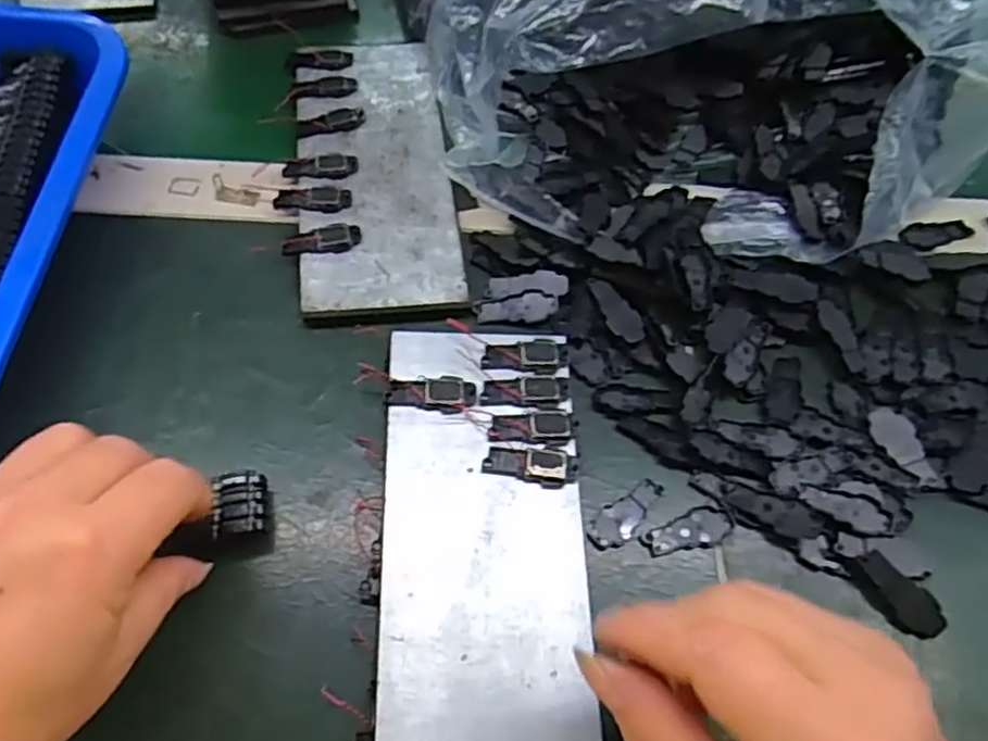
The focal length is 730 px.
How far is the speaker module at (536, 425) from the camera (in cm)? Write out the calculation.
Edge pixels: (489, 427), (574, 427)
Physical size ≈ 3.6 cm
Size in pixels = 574 - 489 = 85 px
Depth = focal length × physical size / size in pixels = 730 × 3.6 / 85 = 30.9 cm
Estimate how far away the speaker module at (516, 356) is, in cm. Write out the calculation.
Edge pixels: (482, 356), (562, 356)
Physical size ≈ 3.5 cm
Size in pixels = 562 - 482 = 80 px
Depth = focal length × physical size / size in pixels = 730 × 3.5 / 80 = 31.9 cm
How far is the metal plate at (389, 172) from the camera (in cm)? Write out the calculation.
Edge pixels: (366, 45), (385, 315)
Physical size ≈ 14.6 cm
Size in pixels = √((385 - 366)² + (315 - 45)²) = 271 px
Depth = focal length × physical size / size in pixels = 730 × 14.6 / 271 = 39.3 cm
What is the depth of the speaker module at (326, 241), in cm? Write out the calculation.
Edge pixels: (282, 245), (362, 236)
Physical size ≈ 4.0 cm
Size in pixels = √((362 - 282)² + (245 - 236)²) = 81 px
Depth = focal length × physical size / size in pixels = 730 × 4.0 / 81 = 36.0 cm
